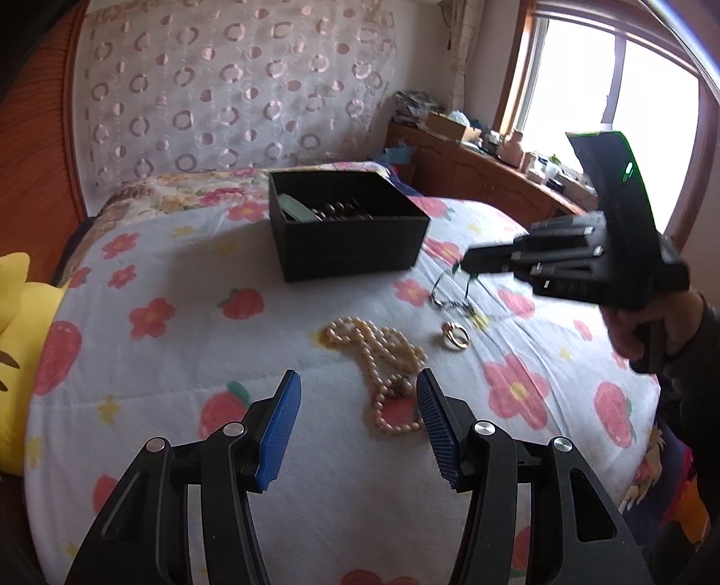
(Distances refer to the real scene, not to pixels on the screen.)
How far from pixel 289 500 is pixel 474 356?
0.16 meters

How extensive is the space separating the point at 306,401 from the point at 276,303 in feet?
0.28

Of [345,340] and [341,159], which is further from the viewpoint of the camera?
[341,159]

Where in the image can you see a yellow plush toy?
(18, 324)

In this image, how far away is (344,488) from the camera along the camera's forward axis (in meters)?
0.12

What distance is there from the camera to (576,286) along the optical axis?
0.12 metres

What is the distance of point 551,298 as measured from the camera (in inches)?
5.58

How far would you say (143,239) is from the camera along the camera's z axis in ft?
0.80

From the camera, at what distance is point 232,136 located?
1511 millimetres

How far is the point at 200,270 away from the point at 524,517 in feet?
1.03

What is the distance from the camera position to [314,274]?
8.99 inches

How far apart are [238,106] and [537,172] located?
6.279 ft

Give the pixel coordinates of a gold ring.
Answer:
(456, 335)

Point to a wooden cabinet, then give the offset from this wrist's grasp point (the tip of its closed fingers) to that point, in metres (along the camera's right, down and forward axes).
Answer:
(486, 176), offset (0.732, -0.784, 1.218)

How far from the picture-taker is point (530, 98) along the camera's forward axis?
126.4 centimetres

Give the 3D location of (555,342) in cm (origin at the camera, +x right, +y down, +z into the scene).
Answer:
(19.8, 3.7, 22.8)

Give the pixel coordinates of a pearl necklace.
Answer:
(383,360)

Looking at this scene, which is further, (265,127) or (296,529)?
(265,127)

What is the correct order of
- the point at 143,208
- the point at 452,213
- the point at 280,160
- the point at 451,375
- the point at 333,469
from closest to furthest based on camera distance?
the point at 333,469 → the point at 451,375 → the point at 452,213 → the point at 143,208 → the point at 280,160

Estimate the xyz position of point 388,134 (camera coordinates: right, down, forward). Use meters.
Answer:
(0.241, -1.427, 1.974)

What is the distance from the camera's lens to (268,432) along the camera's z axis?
2.98 inches
